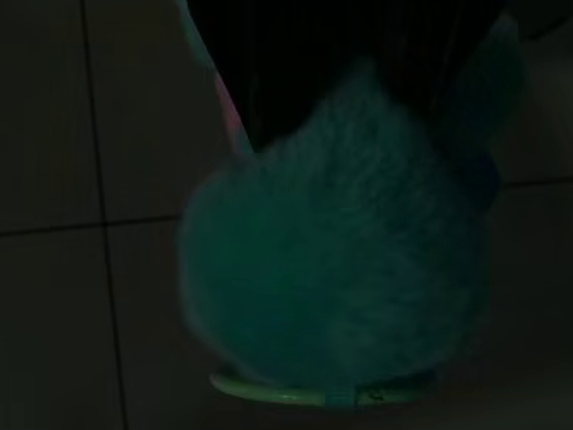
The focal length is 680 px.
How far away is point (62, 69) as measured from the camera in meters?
0.654

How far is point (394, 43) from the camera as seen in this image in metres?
0.081

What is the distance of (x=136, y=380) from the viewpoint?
66.7 centimetres

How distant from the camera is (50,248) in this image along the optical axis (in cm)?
66.5

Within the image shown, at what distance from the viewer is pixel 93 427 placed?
2.184 ft

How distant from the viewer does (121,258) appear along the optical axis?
664mm

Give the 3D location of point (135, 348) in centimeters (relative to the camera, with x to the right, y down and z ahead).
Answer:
(-15.0, 13.2, 66.6)

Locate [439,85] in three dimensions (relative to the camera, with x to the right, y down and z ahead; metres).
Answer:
(0.018, -0.015, 0.083)

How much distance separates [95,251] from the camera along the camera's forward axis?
663 mm

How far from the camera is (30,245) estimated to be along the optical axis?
0.666 m

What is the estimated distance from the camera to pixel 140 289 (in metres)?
0.665

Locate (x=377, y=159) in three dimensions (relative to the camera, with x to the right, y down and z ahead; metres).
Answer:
(0.012, -0.007, 0.092)
